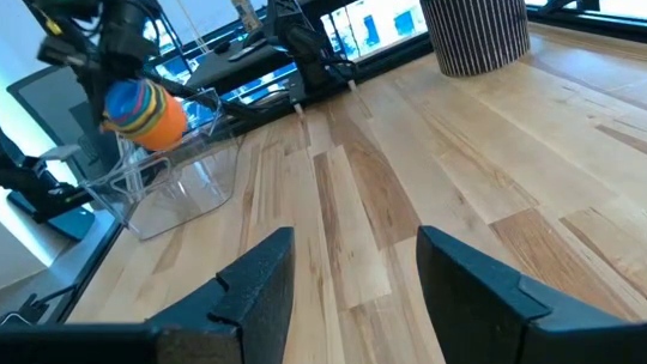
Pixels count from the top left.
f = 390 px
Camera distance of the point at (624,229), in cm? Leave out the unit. 25.5
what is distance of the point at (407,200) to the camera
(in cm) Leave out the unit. 37.4
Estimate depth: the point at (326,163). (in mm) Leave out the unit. 508
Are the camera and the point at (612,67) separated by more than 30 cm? yes
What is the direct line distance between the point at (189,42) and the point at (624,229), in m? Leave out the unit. 3.420
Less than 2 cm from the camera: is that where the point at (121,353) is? no
